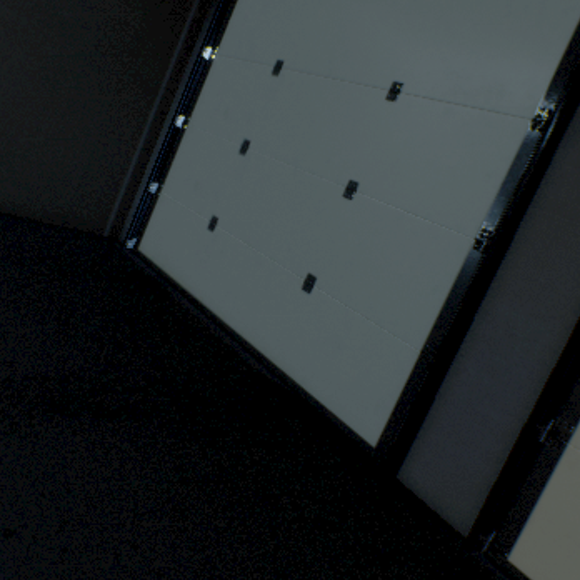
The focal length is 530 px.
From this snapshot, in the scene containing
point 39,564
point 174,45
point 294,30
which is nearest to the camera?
point 39,564

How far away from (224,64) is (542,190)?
2292 millimetres

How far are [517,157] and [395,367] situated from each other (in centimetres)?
100

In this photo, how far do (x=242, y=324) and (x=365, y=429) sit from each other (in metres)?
0.93

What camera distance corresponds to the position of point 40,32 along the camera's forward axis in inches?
121

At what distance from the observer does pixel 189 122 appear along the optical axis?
3642 mm

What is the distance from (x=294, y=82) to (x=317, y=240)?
100cm

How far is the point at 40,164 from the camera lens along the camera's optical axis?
11.3 ft

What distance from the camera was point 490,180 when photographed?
2197mm

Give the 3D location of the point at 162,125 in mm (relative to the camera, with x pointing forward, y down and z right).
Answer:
(3895, -1260, -977)

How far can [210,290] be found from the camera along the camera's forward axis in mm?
3243

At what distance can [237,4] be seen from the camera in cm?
347

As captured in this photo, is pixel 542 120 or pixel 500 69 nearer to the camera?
pixel 542 120

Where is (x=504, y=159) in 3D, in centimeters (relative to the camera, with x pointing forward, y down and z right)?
(217, -54, 86)

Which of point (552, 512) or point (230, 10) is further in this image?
point (230, 10)

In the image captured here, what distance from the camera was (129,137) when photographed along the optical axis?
376 centimetres

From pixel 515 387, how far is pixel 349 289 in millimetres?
827

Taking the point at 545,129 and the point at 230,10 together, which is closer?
the point at 545,129

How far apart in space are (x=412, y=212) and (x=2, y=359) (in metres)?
1.76

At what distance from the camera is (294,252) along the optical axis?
2843mm

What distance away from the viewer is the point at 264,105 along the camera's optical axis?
124 inches

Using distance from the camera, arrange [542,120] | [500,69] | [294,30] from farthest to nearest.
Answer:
[294,30] → [500,69] → [542,120]

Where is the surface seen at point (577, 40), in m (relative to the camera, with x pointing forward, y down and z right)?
(2.04, -0.97, 1.10)
